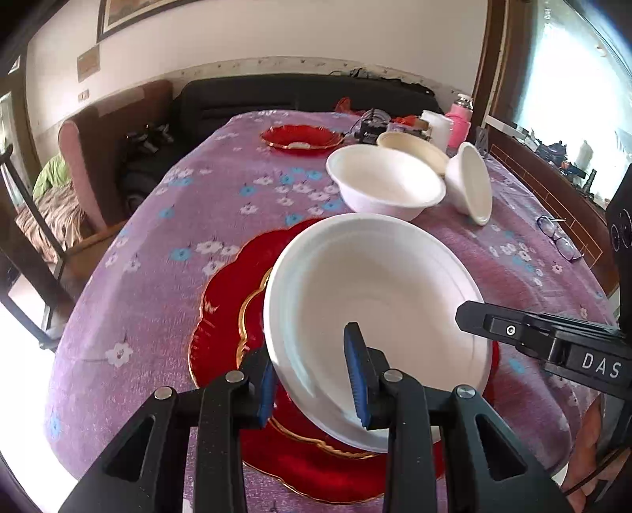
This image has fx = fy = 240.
> Looking at this photo, what's the depth of the point at 366,311? I need it in cm. Tell me briefly.
Along the camera's viewing axis, the point at 366,311 is 14.9 cm out.
> In the actual world, the point at 263,359 is how far from the point at 131,338? I need it in cm. Tell me briefly.
Between the point at 263,359 and the point at 131,338, the distance is 14.3 cm.
> What distance is the point at 131,338 from the camera at? I need it in cm. Tell me briefly.
The depth of the point at 131,338 is 14.9 cm.
